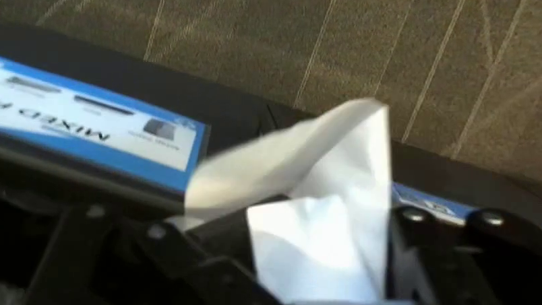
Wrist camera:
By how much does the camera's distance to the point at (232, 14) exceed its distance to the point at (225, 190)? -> 75.6 cm
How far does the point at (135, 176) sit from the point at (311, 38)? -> 67.7 cm
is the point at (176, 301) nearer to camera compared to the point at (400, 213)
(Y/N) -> Y
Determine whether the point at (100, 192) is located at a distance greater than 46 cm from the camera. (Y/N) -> N
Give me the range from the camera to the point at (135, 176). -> 31.9 cm
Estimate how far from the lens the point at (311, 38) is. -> 93.4 cm
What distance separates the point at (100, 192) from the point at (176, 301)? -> 21.0 cm
